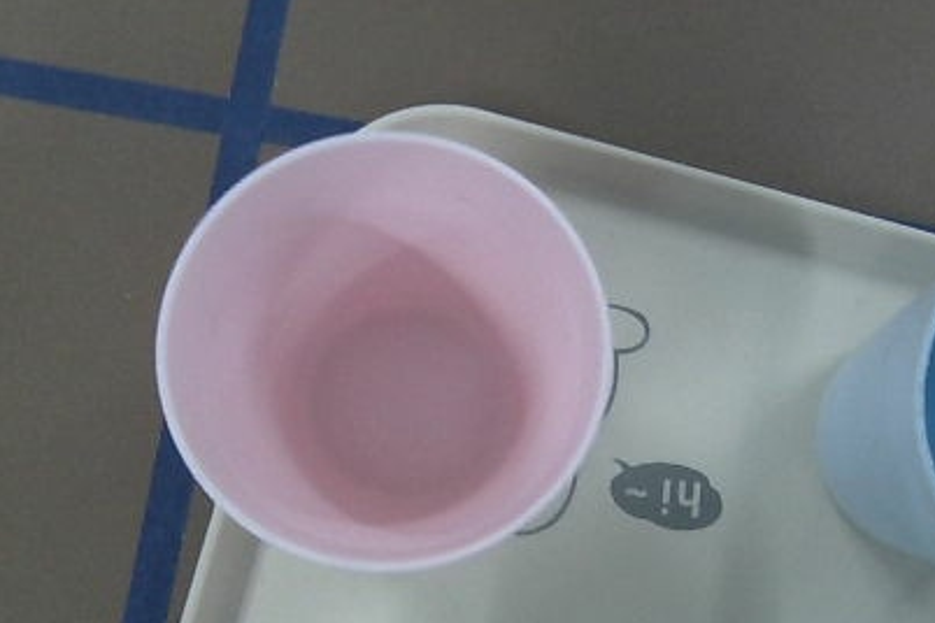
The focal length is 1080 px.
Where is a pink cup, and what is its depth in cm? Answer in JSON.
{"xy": [387, 361], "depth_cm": 26.5}
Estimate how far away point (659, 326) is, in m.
0.273
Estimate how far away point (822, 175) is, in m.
0.283
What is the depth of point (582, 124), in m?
0.279
